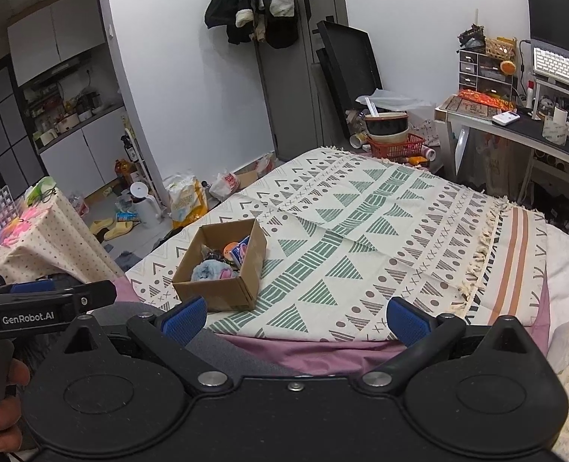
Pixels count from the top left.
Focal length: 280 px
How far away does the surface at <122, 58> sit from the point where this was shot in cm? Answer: 111.4
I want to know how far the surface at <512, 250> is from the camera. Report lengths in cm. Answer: 49.2
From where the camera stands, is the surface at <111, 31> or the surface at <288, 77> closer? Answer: surface at <111, 31>
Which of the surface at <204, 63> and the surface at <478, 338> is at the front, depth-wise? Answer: surface at <478, 338>
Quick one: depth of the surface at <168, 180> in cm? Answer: 153.8
